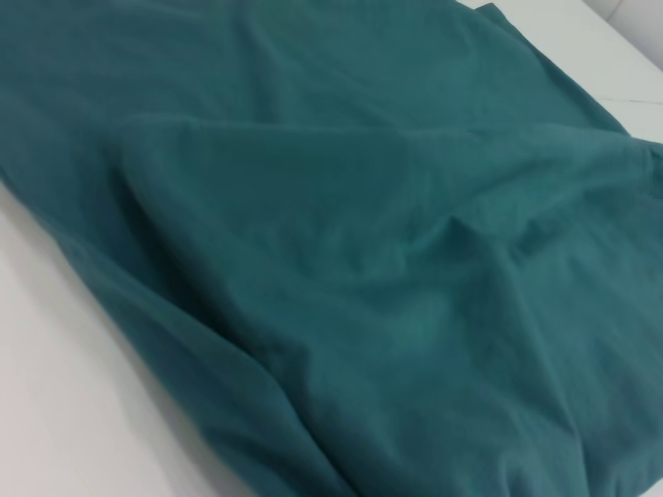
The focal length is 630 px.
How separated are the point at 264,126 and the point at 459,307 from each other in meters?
0.141

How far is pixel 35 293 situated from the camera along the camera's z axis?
0.225 m

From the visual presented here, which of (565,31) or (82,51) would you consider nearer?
(82,51)

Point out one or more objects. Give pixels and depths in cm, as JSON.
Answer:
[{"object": "shirt", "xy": [353, 247], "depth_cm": 31.1}]

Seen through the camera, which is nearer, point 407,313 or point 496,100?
point 407,313

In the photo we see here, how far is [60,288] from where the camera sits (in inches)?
9.06

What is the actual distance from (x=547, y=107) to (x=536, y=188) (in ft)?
0.491

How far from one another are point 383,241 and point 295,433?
5.13 inches

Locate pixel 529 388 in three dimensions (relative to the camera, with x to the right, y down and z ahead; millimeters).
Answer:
(94, 62, 291)

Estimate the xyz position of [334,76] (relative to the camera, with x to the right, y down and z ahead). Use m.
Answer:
(0.006, -0.120, 0.427)

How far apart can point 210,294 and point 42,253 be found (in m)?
0.063

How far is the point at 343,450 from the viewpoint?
22.8 centimetres

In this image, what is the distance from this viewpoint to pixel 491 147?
427 mm

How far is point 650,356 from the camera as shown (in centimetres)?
35.6

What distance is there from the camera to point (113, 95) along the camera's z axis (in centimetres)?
31.8

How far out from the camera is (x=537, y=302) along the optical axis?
1.137 feet

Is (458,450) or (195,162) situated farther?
(195,162)

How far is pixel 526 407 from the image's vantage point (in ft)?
0.927
